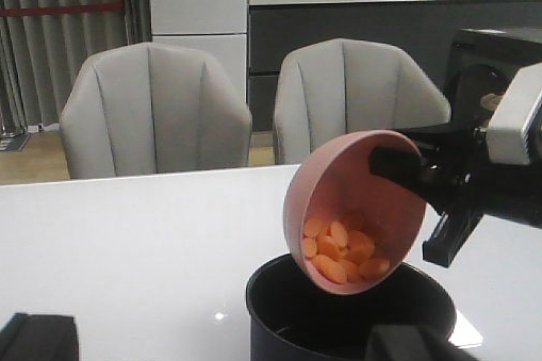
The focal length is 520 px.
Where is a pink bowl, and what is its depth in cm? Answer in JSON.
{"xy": [333, 183], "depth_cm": 43.1}
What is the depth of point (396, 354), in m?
0.096
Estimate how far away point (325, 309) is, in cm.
52.8
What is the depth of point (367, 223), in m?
0.447
